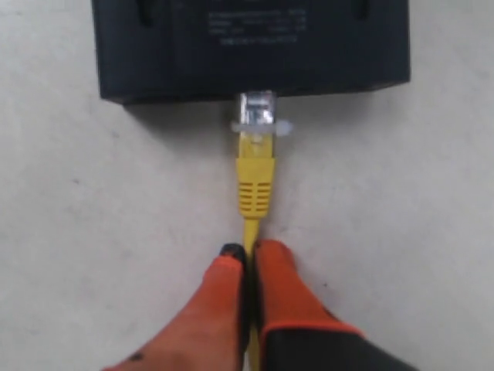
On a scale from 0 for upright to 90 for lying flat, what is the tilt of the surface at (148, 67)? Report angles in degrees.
Approx. 85°
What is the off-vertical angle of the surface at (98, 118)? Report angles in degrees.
Approx. 90°
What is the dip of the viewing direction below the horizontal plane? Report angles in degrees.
Approx. 81°
